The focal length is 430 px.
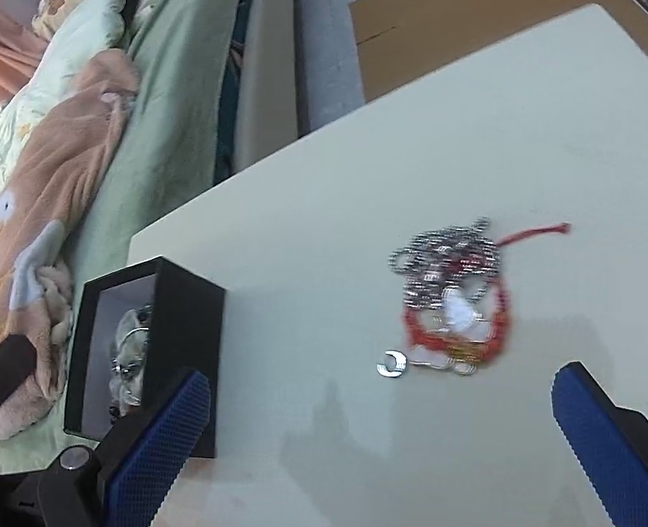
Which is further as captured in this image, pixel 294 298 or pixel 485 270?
pixel 294 298

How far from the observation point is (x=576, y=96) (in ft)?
0.646

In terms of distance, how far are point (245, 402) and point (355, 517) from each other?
0.098 metres

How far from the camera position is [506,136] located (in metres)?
0.216

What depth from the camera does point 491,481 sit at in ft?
0.529

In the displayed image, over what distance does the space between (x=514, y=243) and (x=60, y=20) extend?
2.127 m

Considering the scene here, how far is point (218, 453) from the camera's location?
25.0 cm

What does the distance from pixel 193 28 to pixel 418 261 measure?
646 millimetres

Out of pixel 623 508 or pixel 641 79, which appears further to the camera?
pixel 641 79

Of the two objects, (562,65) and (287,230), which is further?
(287,230)

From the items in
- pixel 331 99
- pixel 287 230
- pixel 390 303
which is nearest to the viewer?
pixel 390 303

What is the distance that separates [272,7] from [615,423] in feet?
3.891

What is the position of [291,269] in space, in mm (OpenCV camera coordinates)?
(-20, 4, 270)

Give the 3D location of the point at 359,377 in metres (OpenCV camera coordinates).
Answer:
(0.018, 0.059, 0.218)

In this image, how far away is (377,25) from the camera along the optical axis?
1059 millimetres

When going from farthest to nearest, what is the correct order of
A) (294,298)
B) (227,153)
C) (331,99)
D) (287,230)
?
(331,99) > (227,153) > (287,230) > (294,298)

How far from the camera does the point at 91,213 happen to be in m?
0.507

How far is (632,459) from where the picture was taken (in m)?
0.061

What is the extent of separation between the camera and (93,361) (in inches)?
11.43

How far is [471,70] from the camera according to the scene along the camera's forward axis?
0.246 m

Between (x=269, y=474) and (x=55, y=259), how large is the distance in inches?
16.03

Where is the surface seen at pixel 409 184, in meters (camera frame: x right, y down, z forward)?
(0.049, -0.045, 0.243)

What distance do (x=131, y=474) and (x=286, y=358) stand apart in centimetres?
17.6
